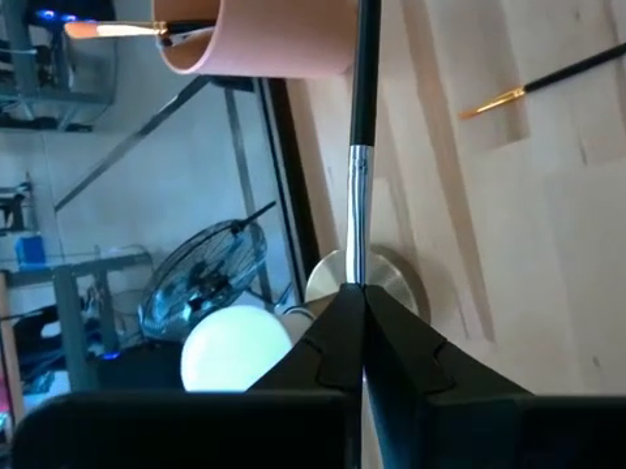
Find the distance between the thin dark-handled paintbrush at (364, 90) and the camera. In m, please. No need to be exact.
0.1m.
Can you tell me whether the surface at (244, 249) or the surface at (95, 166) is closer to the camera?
The surface at (244, 249).
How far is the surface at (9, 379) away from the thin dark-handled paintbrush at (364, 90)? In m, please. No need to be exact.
2.8m.
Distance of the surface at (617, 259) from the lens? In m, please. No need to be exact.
0.2m.
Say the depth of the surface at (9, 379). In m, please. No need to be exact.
2.2m.
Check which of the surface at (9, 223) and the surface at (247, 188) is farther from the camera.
The surface at (9, 223).
